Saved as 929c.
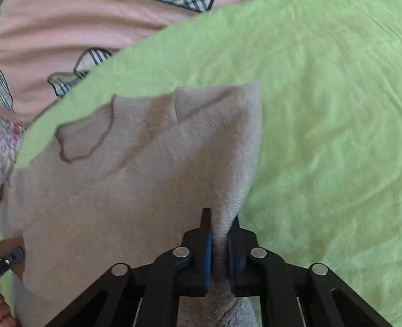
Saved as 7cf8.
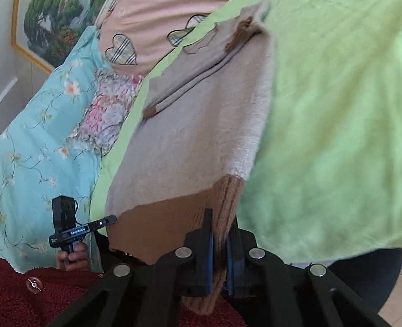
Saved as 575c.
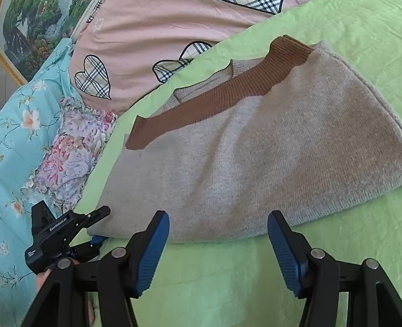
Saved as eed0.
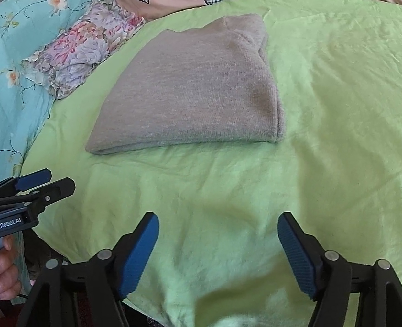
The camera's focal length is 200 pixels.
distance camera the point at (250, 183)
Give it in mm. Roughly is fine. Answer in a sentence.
The point at (250, 183) has a depth from the camera of 150 millimeters.
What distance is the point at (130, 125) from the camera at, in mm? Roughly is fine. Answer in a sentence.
The distance between the camera and the point at (130, 125) comes out to 196 millimeters.
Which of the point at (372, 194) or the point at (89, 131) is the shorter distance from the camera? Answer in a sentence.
Of the point at (372, 194) and the point at (89, 131), the camera is closer to the point at (372, 194).
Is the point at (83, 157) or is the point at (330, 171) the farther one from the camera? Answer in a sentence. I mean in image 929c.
Comparing the point at (83, 157) with the point at (330, 171), the object at greater depth is the point at (83, 157).
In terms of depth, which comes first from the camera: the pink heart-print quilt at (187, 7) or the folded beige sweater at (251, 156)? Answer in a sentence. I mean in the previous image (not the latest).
Between the folded beige sweater at (251, 156) and the pink heart-print quilt at (187, 7), the nearer to the camera turns out to be the folded beige sweater.
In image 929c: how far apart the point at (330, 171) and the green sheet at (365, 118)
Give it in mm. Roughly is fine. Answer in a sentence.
The point at (330, 171) and the green sheet at (365, 118) sit about 56 millimeters from each other.
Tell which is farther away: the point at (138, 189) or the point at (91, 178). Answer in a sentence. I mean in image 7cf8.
Of the point at (138, 189) and the point at (91, 178), the camera is farther from the point at (91, 178).
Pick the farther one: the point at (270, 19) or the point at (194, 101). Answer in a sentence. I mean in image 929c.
In terms of distance to the camera, between the point at (270, 19) and the point at (194, 101) the larger belongs to the point at (270, 19).
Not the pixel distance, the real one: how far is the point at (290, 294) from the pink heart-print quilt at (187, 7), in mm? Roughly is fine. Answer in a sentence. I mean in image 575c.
Going straight from the point at (290, 294) to the pink heart-print quilt at (187, 7) covers 555 millimeters.
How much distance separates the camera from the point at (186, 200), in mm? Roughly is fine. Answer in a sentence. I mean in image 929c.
Along the camera's viewing axis, the point at (186, 200) is 139 millimeters out.
